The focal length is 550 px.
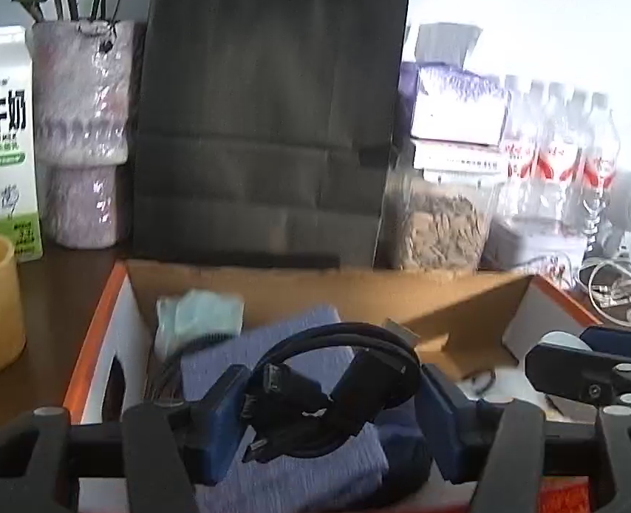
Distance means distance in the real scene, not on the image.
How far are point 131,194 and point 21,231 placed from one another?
0.130 m

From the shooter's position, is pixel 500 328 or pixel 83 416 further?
pixel 500 328

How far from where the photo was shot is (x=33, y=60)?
0.475 meters

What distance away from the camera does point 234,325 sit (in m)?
0.354

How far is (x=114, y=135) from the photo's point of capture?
52.2 centimetres

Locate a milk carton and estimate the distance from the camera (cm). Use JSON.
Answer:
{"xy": [0, 148], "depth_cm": 46.0}

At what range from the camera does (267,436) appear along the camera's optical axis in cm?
14.6

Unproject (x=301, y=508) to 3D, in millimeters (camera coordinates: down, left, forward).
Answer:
(98, 6, 199)

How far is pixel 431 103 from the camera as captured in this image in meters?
0.500

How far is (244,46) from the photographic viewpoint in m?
0.506

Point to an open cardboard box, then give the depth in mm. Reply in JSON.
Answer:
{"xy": [340, 288], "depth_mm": 406}

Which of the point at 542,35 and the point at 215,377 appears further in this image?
the point at 542,35

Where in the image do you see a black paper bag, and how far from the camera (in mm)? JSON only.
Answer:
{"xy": [273, 118], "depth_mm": 530}

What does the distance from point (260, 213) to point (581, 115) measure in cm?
42.1

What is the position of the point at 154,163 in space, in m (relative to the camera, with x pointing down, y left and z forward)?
(-0.093, 0.163, 0.537)

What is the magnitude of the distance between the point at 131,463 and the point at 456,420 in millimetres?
66

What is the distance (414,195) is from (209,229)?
0.212m

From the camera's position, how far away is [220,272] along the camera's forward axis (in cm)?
38.5

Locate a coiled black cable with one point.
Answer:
[332,384]

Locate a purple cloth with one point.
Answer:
[287,466]

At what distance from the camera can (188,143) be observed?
0.533 m

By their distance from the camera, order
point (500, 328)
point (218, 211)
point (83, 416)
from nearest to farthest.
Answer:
point (83, 416) < point (500, 328) < point (218, 211)
